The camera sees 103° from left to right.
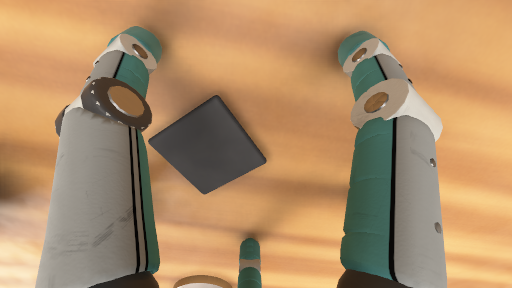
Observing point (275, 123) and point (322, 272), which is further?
point (322, 272)

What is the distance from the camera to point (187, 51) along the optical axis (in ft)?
0.361

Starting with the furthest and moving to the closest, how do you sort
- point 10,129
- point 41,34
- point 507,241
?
point 507,241
point 10,129
point 41,34

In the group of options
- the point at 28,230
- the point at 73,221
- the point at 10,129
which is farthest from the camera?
the point at 28,230

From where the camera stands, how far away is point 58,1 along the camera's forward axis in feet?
0.321

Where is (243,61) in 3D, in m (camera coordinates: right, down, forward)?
(-0.007, -0.045, 0.113)

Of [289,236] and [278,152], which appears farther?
[289,236]

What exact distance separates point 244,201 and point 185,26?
0.127m

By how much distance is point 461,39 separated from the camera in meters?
0.110

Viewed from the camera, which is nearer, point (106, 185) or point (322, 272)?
point (106, 185)

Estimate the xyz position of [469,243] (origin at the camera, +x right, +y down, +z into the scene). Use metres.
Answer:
(0.213, 0.099, 0.205)

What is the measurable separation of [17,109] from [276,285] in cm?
27.7

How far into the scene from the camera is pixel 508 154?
14.9cm

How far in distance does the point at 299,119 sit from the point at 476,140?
0.126m

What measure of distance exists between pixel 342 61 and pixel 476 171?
15.3cm

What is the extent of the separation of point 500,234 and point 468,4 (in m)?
0.226

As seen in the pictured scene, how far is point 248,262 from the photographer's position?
6.43 inches

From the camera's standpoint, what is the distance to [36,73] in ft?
0.375

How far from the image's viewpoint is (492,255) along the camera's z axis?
217 millimetres

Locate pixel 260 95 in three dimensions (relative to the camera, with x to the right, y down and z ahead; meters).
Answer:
(0.003, -0.029, 0.123)

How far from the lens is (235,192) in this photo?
0.163m

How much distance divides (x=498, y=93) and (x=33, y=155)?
30.4cm

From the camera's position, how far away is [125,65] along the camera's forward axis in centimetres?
7.0
